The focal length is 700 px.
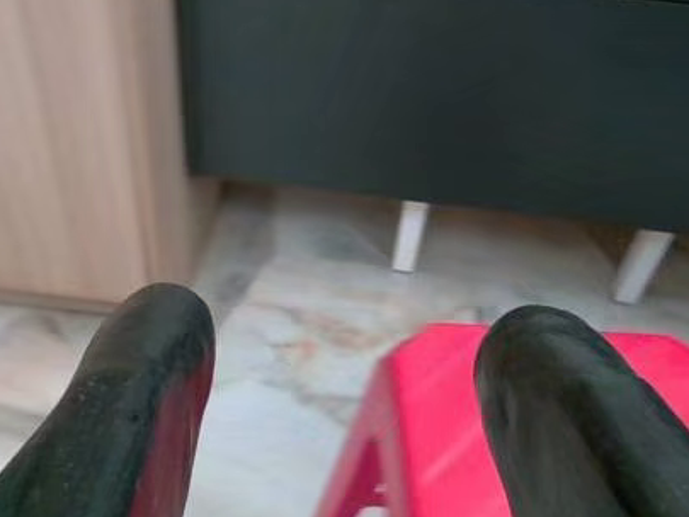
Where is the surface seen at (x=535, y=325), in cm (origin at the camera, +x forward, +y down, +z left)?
(10.0, 1.0, -2.7)

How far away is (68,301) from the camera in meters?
1.003

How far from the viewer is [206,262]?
120.1 cm

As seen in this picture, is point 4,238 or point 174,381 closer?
point 174,381

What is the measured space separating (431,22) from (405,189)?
0.240 metres

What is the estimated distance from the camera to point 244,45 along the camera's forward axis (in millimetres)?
896

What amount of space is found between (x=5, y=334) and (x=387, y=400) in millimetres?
782

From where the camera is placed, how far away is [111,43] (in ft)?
2.396

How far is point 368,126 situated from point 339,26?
141 millimetres

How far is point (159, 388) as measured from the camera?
2.79 inches

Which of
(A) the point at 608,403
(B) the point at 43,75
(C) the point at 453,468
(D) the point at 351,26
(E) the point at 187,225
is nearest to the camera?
(A) the point at 608,403

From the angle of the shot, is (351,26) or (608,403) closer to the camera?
(608,403)

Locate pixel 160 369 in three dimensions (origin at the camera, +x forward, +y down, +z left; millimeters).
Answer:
(74, 12, 21)

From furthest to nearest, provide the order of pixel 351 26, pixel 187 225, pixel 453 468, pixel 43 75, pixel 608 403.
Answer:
pixel 187 225
pixel 351 26
pixel 43 75
pixel 453 468
pixel 608 403

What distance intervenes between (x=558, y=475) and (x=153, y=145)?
2.764 ft

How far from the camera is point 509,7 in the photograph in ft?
2.849

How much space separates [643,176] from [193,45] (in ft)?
2.106

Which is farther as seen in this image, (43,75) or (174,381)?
(43,75)

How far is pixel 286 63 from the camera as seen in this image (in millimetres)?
910

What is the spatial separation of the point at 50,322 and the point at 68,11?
0.531 m

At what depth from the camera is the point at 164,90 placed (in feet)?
2.861

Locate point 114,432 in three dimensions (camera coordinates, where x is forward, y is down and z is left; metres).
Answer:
(0.062, 0.017, 0.022)

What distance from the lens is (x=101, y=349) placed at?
79mm
